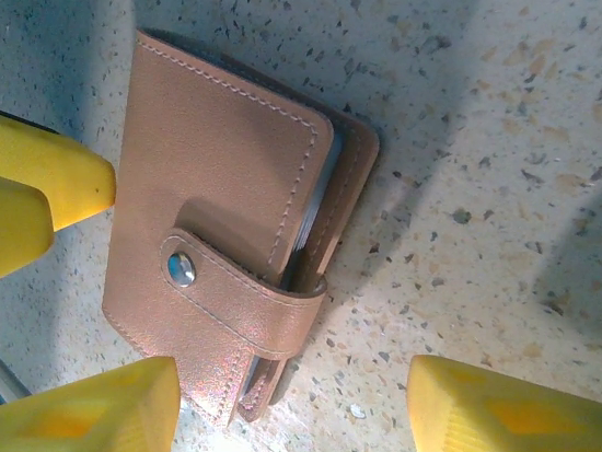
How far is the point at (594, 150) to the point at (71, 143)?
(A) 29.9 cm
(B) 15.2 cm
Answer: (B)
Of the point at (219, 244) and the point at (594, 150), which sits deeper in the scene?
(A) the point at (594, 150)
(B) the point at (219, 244)
Answer: (B)
Is the point at (71, 143) more in the foreground than the point at (102, 261)?
(A) No
(B) Yes
Answer: (B)
Say how far the point at (102, 261) is from the point at (303, 213).
(A) 8.2 cm
(B) 4.9 cm
(C) 13.7 cm
Answer: (C)
How much is the distance from the point at (154, 425) to the point at (219, 244)?
(A) 2.5 cm
(B) 4.6 cm
Answer: (B)
What distance separates the point at (154, 425) from the camera?
(A) 7.8 cm
(B) 25.9 cm
(C) 14.2 cm
(D) 4.3 cm
Answer: (A)
Quick one: depth of the point at (398, 123)?
(A) 4.8 cm
(B) 9.8 cm
Answer: (B)
